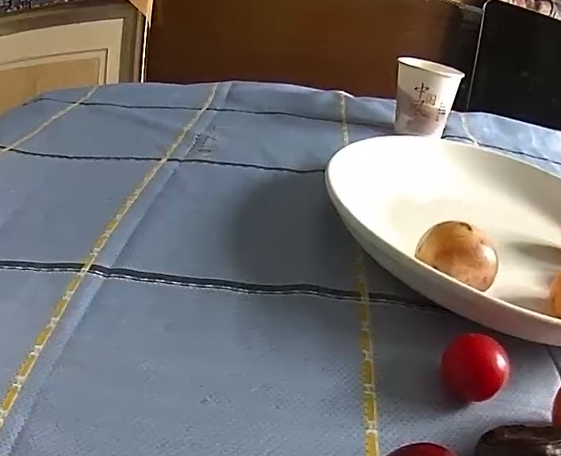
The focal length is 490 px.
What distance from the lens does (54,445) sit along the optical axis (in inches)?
6.65

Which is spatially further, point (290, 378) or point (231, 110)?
point (231, 110)

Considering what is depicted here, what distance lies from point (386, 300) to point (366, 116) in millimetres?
365

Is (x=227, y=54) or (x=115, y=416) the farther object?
(x=227, y=54)

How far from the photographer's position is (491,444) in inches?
6.33

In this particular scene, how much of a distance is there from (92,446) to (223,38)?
4.150 feet

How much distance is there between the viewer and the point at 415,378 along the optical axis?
21.6cm

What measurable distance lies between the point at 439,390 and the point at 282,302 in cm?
9.4

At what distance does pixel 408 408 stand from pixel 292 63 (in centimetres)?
122.5

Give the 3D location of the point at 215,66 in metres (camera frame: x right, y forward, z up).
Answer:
(-0.176, 1.303, 0.452)

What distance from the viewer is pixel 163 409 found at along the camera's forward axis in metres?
0.191

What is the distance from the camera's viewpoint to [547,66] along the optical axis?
1.169 metres

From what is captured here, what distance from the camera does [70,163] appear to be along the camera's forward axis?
400 millimetres

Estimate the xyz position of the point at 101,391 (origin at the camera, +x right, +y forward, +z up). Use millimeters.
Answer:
(-79, 196, -68)

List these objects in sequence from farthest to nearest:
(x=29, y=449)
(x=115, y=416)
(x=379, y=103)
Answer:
(x=379, y=103), (x=115, y=416), (x=29, y=449)

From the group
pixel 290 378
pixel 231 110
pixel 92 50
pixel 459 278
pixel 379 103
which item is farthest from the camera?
pixel 92 50

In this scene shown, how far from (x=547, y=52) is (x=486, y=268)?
47.79 inches

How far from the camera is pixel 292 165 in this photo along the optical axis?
42.5 centimetres

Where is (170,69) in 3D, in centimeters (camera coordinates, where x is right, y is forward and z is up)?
(-29.9, 130.1, 45.1)

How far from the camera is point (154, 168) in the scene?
400 millimetres

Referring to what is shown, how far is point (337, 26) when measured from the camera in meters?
1.261

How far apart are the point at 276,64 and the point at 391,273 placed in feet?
3.776
